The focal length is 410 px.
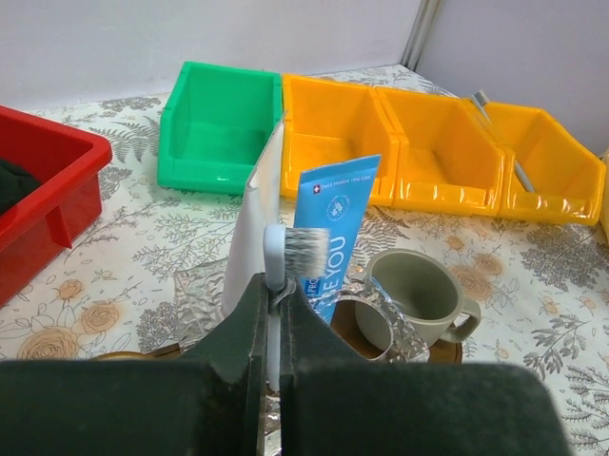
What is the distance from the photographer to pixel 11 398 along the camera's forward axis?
3.0 cm

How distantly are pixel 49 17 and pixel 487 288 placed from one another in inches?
22.94

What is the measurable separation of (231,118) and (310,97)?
106mm

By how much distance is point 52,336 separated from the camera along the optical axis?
28.5 centimetres

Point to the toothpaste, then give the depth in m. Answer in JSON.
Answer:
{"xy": [341, 214], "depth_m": 0.195}

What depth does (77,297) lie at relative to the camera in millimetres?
312

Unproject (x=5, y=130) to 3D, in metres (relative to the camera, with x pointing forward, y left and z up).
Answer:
(0.354, 0.271, 0.088)

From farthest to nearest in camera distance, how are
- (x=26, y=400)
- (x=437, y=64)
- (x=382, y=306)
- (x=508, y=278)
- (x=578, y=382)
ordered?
(x=437, y=64)
(x=508, y=278)
(x=578, y=382)
(x=382, y=306)
(x=26, y=400)

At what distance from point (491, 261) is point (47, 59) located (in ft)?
1.91

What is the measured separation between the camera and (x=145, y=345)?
294mm

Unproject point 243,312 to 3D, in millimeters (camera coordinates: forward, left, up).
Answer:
(105, 16, -22)

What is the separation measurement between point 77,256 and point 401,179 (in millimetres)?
318

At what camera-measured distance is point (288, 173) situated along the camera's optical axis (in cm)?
42.2

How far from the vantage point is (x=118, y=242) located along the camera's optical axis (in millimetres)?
362

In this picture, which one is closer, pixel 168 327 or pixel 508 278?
pixel 168 327

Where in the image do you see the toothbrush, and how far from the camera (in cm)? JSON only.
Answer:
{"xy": [299, 250], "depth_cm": 12.7}

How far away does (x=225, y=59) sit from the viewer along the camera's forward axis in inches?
25.46

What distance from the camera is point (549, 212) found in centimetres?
46.1

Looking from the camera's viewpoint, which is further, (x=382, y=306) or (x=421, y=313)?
(x=421, y=313)
